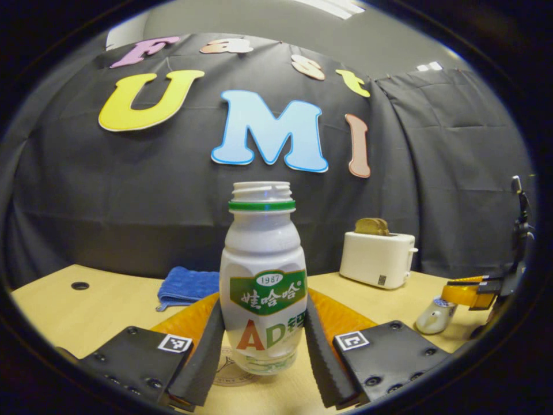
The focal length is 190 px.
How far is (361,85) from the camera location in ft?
2.449

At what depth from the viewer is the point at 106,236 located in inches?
13.68

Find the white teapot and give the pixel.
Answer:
[435,317]

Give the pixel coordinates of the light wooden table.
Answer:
(103, 306)

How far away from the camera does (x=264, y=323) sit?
0.080 meters

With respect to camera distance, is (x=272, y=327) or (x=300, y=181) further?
(x=300, y=181)

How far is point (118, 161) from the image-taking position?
36.6 centimetres

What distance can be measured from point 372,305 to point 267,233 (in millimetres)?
376

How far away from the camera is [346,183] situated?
23.95 inches

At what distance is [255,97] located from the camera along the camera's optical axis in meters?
0.515

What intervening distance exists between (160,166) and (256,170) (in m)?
0.267

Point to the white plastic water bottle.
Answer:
[263,282]

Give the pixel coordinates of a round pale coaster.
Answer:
(231, 372)

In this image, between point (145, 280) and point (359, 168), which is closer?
point (145, 280)

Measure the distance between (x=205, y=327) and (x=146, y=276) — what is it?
1.566 feet

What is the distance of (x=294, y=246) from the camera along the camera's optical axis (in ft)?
0.297

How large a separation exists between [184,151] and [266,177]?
0.814 feet

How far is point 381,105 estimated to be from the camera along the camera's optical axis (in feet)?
2.358

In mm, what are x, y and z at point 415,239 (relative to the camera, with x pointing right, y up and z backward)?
(589, -147, -602)

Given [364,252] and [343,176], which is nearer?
[364,252]

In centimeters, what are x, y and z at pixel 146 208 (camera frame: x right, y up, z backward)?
(-33.8, -0.2, -39.4)
